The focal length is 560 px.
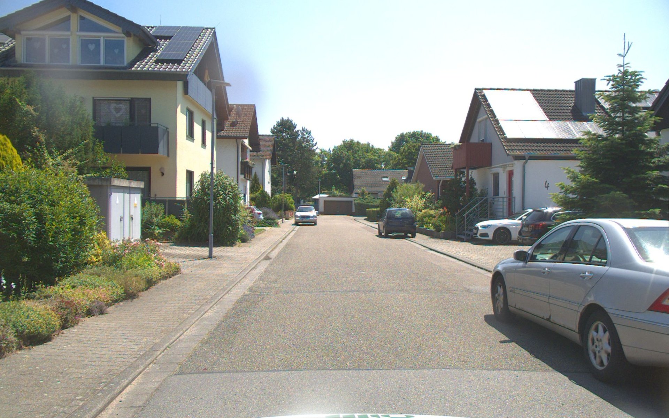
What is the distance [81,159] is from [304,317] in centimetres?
1268

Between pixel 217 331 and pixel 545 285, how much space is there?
13.1 ft

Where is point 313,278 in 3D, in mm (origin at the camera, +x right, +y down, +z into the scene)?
(-576, 1486, 11994)

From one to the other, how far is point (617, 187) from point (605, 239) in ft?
27.3

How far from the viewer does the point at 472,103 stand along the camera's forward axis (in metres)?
30.6

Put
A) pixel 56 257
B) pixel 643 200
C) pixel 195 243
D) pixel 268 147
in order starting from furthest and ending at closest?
pixel 268 147 > pixel 195 243 > pixel 643 200 > pixel 56 257

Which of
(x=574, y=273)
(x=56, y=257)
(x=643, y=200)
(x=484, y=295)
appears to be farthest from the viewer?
(x=643, y=200)

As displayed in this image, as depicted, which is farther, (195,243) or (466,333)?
(195,243)

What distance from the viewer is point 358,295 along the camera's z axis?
9557 millimetres

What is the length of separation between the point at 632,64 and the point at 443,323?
974 centimetres

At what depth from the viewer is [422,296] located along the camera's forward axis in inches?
374

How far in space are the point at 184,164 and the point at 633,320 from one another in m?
22.8

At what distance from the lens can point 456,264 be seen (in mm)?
15130

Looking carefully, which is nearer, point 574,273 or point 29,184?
point 574,273

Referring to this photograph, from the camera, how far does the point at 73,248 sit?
9013 millimetres

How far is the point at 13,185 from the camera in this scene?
838 centimetres

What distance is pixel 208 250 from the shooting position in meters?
18.0

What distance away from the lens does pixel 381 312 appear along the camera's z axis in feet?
26.3

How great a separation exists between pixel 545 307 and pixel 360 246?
14.5 metres

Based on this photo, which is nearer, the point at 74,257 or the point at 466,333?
the point at 466,333

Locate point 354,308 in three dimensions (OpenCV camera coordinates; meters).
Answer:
(0.22, 1.45, 8.32)

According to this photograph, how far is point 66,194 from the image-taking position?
30.0 ft

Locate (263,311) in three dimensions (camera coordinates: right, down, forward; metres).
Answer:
(-1.12, 1.48, 8.26)
